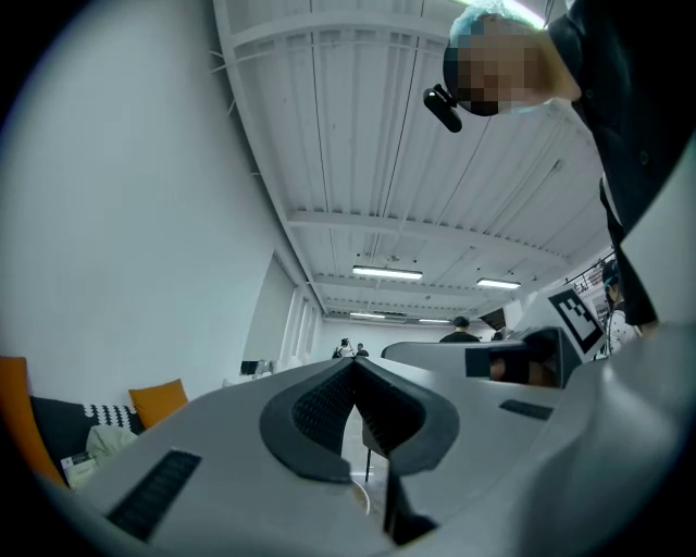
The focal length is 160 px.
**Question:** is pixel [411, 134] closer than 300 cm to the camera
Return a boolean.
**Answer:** True

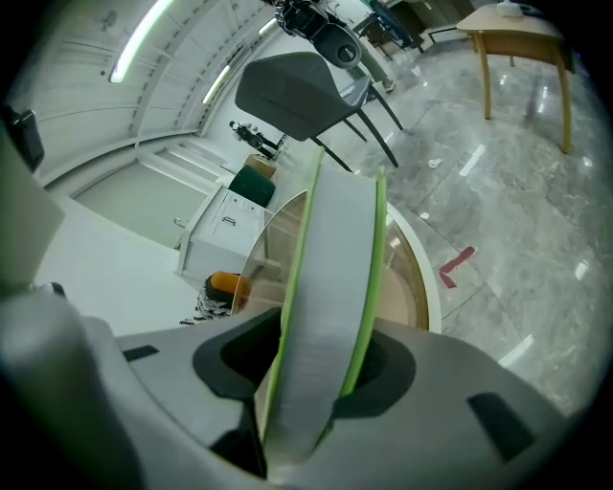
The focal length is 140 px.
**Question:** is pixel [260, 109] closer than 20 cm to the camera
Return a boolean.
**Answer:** False

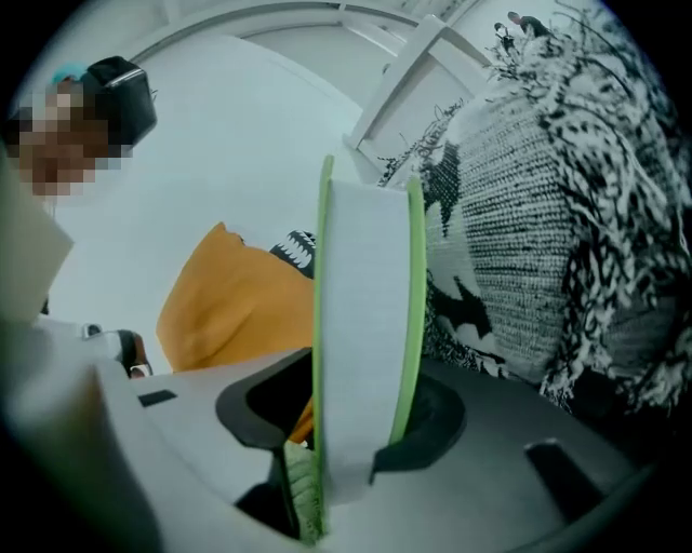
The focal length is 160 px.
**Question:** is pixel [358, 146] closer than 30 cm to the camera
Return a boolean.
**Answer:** False

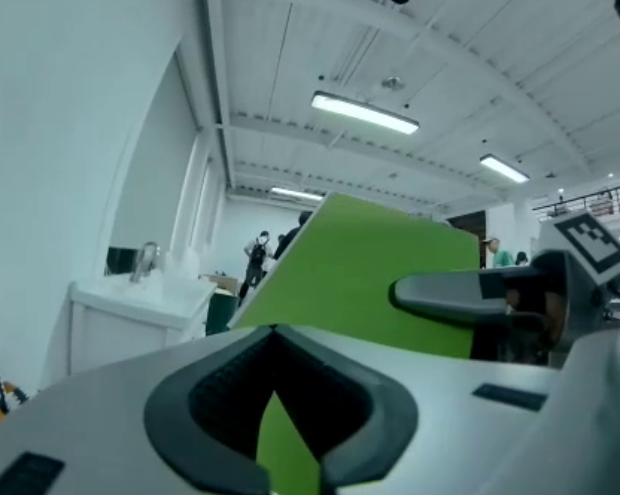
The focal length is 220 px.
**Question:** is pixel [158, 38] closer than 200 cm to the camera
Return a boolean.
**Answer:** True

